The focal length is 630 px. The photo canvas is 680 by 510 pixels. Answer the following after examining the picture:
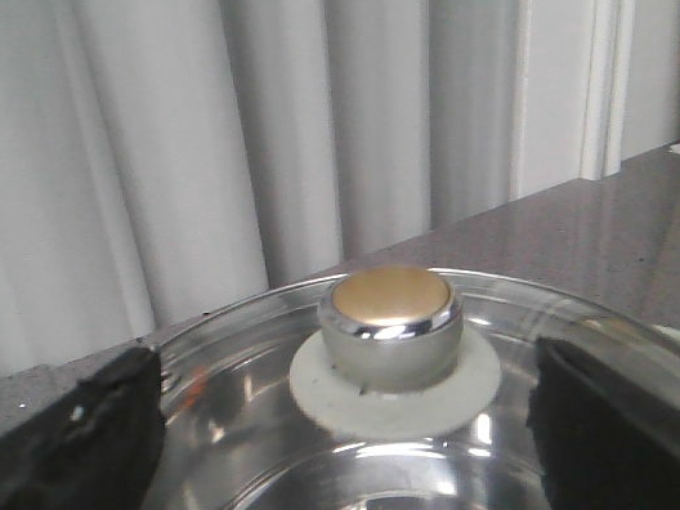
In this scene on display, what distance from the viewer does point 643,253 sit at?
2.150ft

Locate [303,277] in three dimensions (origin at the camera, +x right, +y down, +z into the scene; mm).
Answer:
(-40, 24, 684)

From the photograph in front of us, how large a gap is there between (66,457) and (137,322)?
52.4 cm

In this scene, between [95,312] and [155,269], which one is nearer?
[95,312]

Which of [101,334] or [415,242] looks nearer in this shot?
[101,334]

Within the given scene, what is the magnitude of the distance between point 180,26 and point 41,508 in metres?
0.497

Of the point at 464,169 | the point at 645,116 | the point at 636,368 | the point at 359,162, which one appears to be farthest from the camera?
the point at 645,116

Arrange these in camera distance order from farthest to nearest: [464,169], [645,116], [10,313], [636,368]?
[645,116] > [464,169] > [10,313] > [636,368]

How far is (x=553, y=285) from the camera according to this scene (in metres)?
0.606

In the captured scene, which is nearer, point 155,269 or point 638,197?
point 155,269

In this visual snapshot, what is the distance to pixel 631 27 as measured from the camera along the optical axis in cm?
80.4

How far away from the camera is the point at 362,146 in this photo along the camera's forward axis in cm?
69.3

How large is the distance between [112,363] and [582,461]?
6.9cm

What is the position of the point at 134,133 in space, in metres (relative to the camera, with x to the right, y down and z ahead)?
(-0.173, -0.103, 0.535)

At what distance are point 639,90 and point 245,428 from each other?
2.678 feet

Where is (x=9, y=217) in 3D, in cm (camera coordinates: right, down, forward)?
(-25.2, -2.9, 48.9)

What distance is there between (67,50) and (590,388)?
492 millimetres

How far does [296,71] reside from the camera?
1.960 ft

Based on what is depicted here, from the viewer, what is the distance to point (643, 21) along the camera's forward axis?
0.848 meters

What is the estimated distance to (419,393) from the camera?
18.6cm

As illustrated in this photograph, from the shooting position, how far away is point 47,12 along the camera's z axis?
462mm

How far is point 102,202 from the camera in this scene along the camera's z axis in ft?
1.729

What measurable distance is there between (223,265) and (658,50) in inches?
27.46
